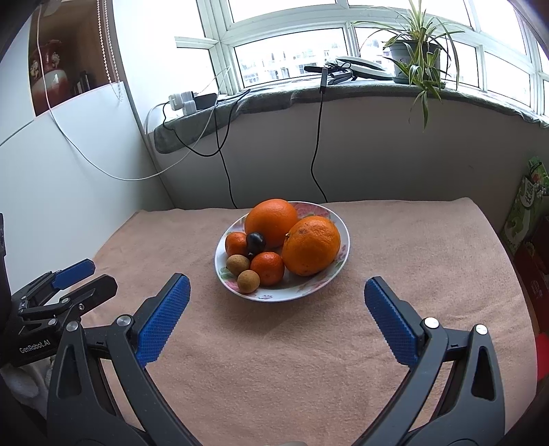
Depth of the spot at (235,326) from the viewer? In millimetres, please. Answer in a sentence. -> It's about 220 mm away.
Any idea how far the spot at (366,354) is from the spot at (295,305)? In millimetres, please. Answer in a sentence. -> The distance is about 100 mm.
Could you estimate how much farther the spot at (124,272) is from the camera than the spot at (295,305)? In millimetres, please. Tell me briefly. -> 104 mm farther.
Is the spot at (243,316) more than 140 mm from where the picture was taken? -> Yes.
